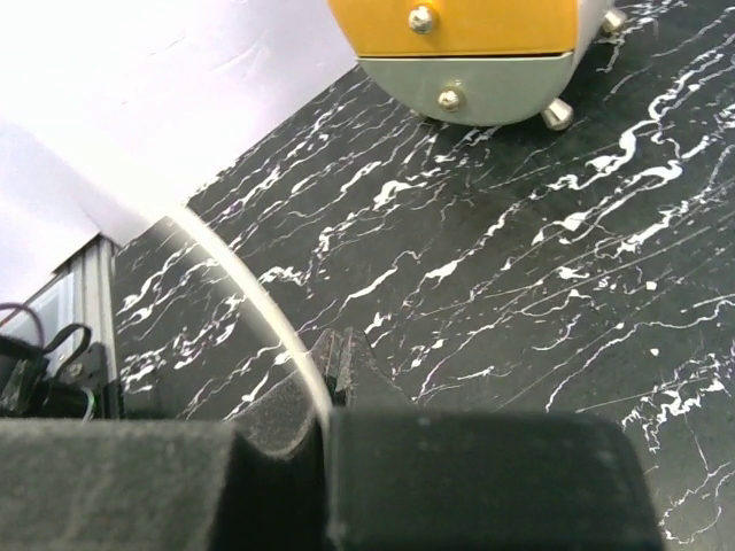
Q1. From where the camera sits, does the spot at pixel (515,386) lie nearer than the spot at pixel (68,274)? True or false?
A1. true

Q2. What is the distance between the camera and the spot at pixel (391,185), in inches? Reply in plain English.
A2. Its depth is about 20.3 inches.

Q3. How far back from the lens is the spot at pixel (694,224), in inches? Reply in plain English.
A3. It's 13.6 inches away.

Q4. Depth-wise, which is further back, the spot at pixel (536,292) or the spot at pixel (649,433)? Reply in plain English.
A4. I'd go with the spot at pixel (536,292).

Q5. From this vantage point, how far off is the spot at pixel (141,90), in inches? Reply in plain English.
A5. The spot at pixel (141,90) sits about 25.6 inches away.

